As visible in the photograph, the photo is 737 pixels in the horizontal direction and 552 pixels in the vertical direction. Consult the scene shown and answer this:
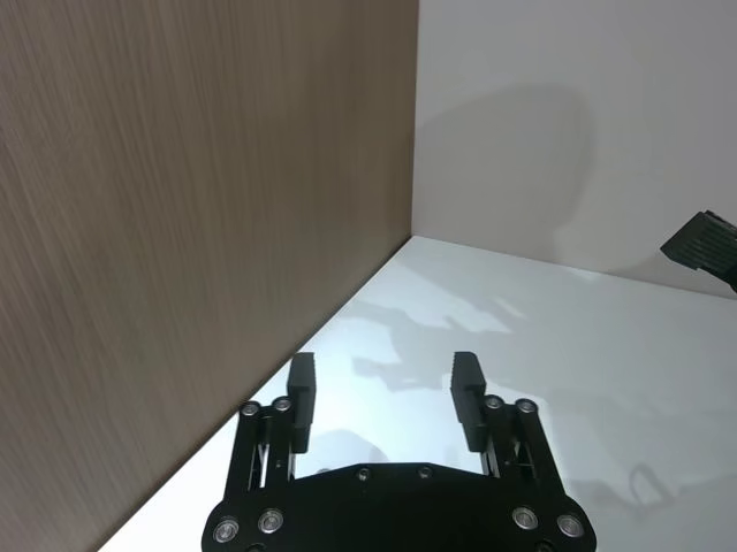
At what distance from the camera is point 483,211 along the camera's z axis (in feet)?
2.418

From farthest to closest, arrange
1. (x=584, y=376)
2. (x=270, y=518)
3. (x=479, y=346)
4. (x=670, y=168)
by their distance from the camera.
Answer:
1. (x=670, y=168)
2. (x=479, y=346)
3. (x=584, y=376)
4. (x=270, y=518)

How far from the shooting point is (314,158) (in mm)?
486

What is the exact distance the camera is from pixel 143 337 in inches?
13.15

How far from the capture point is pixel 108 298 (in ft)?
0.988

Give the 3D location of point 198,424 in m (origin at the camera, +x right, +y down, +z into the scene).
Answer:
(-0.155, 0.135, 0.414)

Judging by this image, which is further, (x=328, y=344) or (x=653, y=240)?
(x=653, y=240)

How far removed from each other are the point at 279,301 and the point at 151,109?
0.786 ft

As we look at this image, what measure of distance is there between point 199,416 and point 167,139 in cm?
24.5

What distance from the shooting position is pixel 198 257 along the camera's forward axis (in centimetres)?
36.6

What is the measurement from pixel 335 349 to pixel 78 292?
309mm

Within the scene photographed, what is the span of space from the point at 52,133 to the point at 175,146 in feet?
0.281

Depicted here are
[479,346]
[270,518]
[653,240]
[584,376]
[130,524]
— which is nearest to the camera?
[270,518]

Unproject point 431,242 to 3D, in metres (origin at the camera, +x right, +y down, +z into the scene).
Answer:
(0.112, -0.064, 0.802)

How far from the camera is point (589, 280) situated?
68.4cm

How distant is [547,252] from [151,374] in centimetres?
60.0

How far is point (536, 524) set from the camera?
11.7 centimetres

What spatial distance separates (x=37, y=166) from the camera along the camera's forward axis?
0.797 ft

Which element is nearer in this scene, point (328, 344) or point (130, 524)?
point (130, 524)

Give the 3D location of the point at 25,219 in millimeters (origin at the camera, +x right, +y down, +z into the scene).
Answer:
(-186, -32, 244)

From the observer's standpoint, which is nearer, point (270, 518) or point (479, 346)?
point (270, 518)

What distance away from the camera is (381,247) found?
0.714 m

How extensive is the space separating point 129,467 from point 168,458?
0.041m
